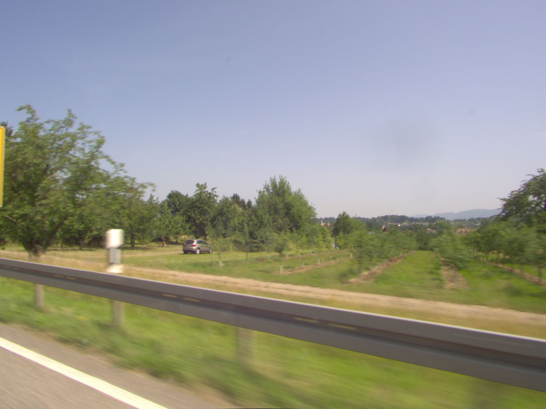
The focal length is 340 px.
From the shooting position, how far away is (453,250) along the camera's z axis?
20526mm

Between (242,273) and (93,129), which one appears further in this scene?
(242,273)

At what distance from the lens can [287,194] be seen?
58.2m

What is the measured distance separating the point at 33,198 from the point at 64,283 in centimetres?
1244

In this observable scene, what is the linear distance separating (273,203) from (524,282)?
38014 mm

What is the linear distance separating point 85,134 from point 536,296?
2115 centimetres

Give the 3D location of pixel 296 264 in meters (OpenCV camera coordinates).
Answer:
(1.93, 4.86, 28.14)

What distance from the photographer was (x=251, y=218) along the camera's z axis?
144ft

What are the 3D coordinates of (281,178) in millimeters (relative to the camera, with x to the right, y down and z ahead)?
(1436, -4319, 58579)

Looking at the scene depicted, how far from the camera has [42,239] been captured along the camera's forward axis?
14.3 m

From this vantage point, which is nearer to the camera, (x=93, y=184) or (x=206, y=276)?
(x=93, y=184)

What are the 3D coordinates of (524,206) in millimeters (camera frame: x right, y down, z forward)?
(28796, 232, 39891)

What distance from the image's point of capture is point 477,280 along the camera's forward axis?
22.4 metres

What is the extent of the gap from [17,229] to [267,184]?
4873cm

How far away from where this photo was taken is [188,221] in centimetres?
5224

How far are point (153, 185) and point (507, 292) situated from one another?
16182mm

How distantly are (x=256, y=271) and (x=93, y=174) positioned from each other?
37.9ft

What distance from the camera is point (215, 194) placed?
179 ft

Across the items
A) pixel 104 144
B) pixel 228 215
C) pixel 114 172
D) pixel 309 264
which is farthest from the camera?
pixel 228 215

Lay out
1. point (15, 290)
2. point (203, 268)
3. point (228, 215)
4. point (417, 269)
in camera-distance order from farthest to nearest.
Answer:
point (228, 215)
point (417, 269)
point (203, 268)
point (15, 290)

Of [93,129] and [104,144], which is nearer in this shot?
[104,144]

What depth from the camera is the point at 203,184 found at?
5398 centimetres

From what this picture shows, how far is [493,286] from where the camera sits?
60.7 ft
